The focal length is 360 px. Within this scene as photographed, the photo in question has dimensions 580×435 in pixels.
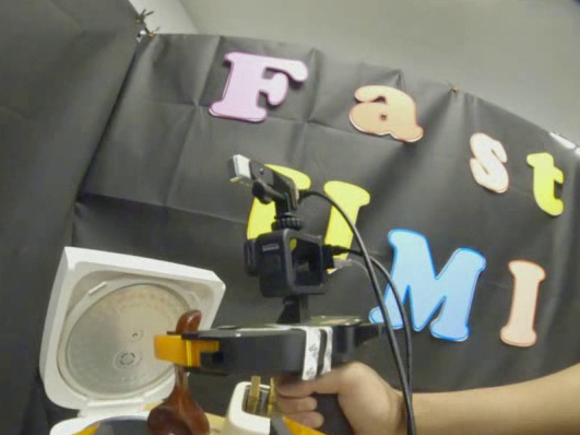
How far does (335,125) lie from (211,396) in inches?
42.20

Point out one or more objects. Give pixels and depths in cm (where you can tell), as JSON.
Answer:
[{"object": "white toaster", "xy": [246, 408], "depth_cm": 58.4}, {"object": "wooden spoon", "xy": [179, 418]}]

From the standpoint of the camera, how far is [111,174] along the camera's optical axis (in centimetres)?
100.0

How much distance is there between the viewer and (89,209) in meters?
0.968

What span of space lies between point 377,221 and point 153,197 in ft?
2.296

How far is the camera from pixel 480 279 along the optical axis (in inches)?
41.56

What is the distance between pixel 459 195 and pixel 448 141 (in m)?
0.224

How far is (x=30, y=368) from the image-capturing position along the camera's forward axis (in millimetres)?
715

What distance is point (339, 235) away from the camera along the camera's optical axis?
1.057m

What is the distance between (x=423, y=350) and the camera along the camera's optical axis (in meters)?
0.977

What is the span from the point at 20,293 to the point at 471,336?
4.595ft

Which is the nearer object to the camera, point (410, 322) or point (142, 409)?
point (142, 409)

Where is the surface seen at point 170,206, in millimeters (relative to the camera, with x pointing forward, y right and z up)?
(1012, -356, 45)

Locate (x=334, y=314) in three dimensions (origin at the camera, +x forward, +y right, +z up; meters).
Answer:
(1.014, 0.145, -0.321)

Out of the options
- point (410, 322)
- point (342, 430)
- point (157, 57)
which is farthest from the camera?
point (157, 57)

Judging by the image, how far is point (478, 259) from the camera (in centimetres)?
107.2

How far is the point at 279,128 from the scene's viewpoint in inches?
44.61

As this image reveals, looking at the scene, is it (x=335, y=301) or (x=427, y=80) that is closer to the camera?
(x=335, y=301)
